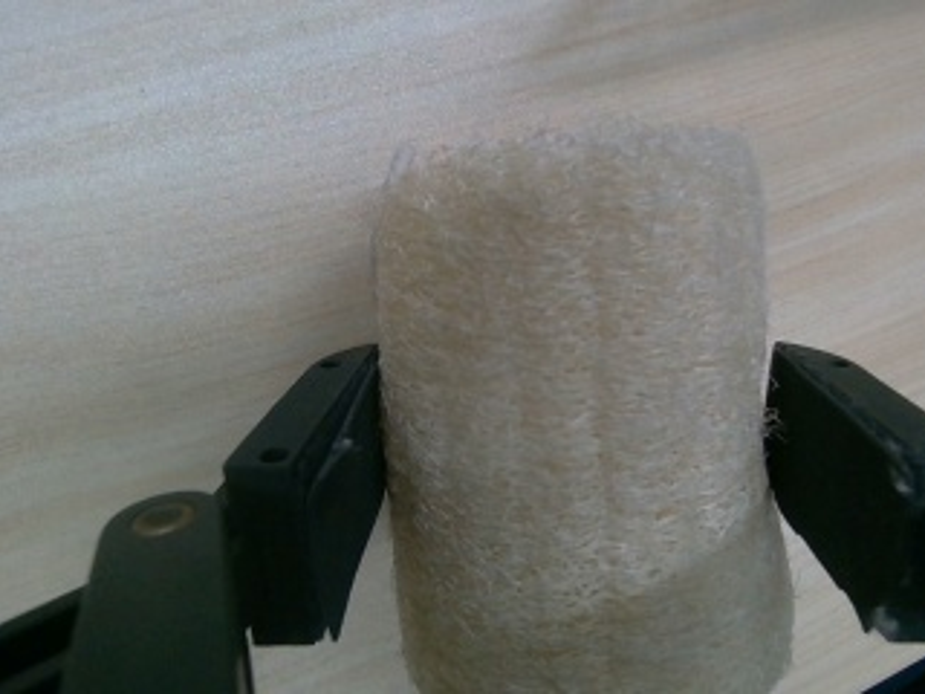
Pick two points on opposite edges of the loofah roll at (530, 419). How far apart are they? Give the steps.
Real span ~ 4.4 cm
Edge pixels: (387, 431), (764, 402)
Span in the image = sqrt((764 - 387)**2 + (431 - 402)**2) = 378 px
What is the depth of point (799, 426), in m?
0.084
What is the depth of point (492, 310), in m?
0.064
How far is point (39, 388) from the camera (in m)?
0.110
